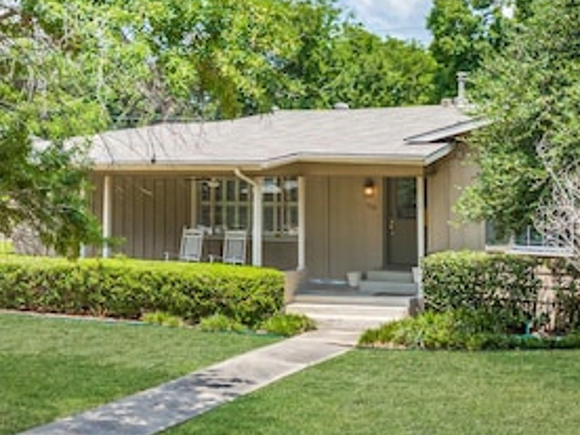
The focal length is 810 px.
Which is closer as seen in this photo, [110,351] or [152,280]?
[110,351]

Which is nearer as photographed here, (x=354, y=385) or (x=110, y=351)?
(x=354, y=385)

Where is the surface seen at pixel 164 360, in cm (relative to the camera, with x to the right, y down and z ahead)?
(-174, 197, 1107)

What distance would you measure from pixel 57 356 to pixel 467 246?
314 inches

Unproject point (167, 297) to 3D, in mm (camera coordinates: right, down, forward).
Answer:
(-2221, 1435, 14407)

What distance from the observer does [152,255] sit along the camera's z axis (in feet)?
59.7

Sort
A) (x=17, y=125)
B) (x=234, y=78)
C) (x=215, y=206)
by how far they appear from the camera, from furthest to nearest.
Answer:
(x=215, y=206), (x=17, y=125), (x=234, y=78)

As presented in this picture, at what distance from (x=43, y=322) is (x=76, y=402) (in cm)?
591

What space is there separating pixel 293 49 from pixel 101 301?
9808 mm

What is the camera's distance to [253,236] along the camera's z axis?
53.3 feet

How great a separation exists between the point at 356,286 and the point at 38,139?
27.5 feet

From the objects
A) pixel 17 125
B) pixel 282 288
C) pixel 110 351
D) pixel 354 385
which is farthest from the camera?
pixel 282 288

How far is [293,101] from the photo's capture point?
116 ft

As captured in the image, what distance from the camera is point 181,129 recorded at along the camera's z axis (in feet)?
61.1

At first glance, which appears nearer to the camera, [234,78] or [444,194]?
[234,78]

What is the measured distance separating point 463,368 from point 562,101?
367 cm

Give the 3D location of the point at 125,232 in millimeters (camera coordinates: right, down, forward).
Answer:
(-3811, 339, 18378)

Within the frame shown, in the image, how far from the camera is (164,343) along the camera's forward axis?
1232cm

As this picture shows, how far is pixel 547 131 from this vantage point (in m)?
10.7

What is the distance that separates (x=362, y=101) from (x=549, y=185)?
25.4 metres

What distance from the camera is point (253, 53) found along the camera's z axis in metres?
6.03

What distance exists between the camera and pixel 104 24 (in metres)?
4.95

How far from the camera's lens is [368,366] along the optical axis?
35.8ft
